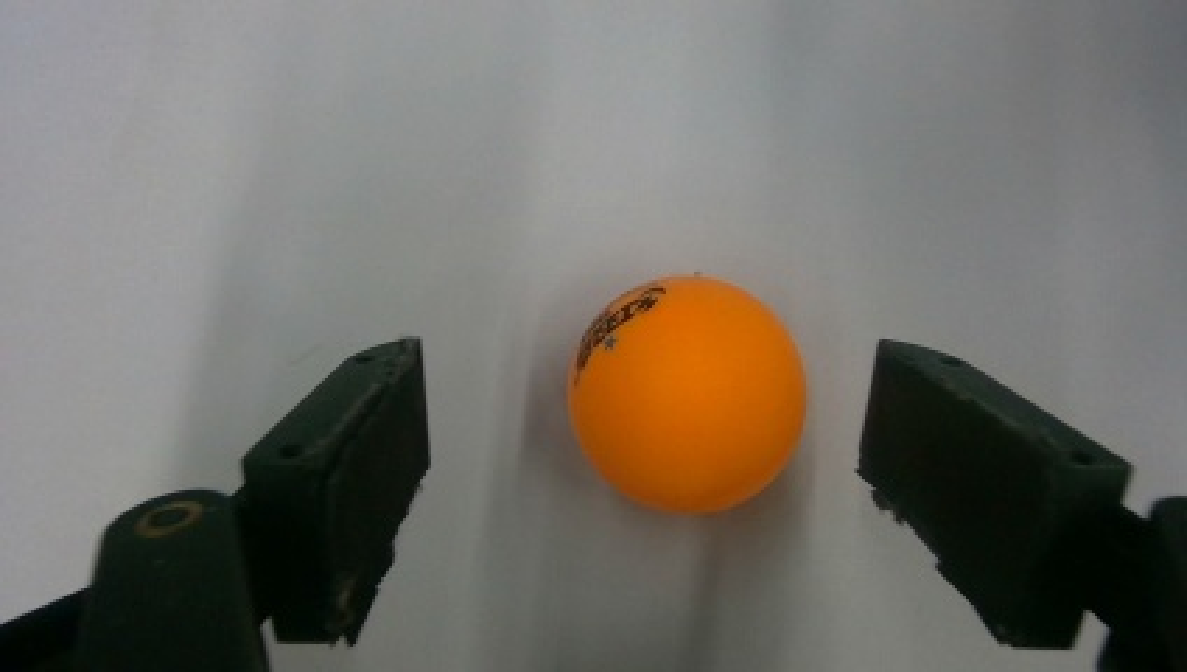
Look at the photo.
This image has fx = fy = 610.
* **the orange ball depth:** 0.09 m
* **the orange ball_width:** 0.04 m
